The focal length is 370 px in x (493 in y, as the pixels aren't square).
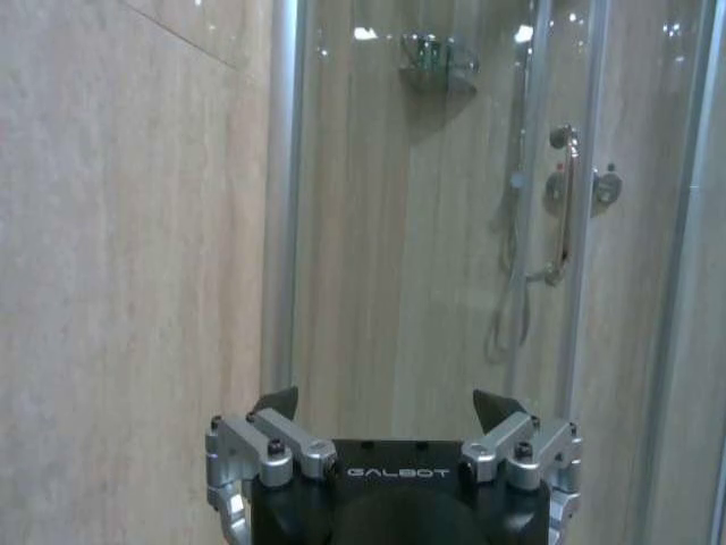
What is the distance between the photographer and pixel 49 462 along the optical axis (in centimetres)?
34.2

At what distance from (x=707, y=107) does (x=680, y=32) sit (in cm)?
19.0

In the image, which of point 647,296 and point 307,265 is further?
point 647,296

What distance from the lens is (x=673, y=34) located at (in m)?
1.106

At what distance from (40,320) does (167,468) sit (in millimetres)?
210

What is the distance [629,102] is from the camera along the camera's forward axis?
115.0cm

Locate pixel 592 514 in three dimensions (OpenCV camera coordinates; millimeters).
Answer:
(738, 598, 1233)

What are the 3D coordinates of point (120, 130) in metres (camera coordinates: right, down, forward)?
(-0.253, -0.110, 0.377)

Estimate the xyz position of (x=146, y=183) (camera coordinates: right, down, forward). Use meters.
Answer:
(-0.246, -0.075, 0.409)

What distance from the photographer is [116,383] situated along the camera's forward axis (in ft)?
1.294

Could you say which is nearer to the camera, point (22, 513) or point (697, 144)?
point (22, 513)

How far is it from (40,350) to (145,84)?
0.723 feet

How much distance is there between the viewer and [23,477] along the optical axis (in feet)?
1.066

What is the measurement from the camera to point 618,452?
47.21 inches

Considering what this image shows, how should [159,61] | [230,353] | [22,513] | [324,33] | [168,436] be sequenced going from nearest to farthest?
[22,513] < [159,61] < [168,436] < [230,353] < [324,33]

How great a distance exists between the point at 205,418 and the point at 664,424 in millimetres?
1311

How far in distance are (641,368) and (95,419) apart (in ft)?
4.548

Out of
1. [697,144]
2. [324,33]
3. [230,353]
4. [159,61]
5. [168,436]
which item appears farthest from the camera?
[697,144]

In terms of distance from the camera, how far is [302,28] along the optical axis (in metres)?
0.609

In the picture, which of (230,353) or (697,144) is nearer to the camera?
(230,353)

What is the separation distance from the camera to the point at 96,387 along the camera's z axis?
0.376 m

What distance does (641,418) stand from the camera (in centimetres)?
117.4

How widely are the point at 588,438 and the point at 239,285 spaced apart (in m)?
1.190
